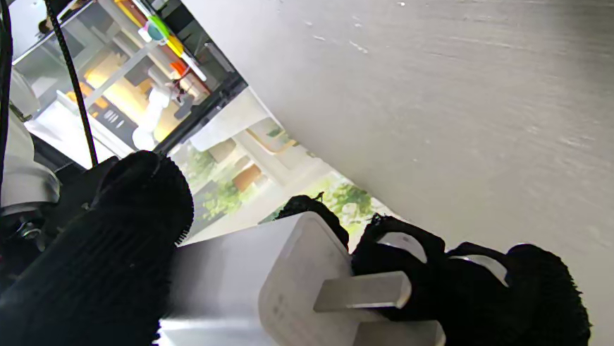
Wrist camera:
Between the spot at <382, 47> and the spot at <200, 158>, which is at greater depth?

The spot at <200, 158>.

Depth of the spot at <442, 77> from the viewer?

252 millimeters.

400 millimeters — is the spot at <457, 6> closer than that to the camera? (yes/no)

Yes.

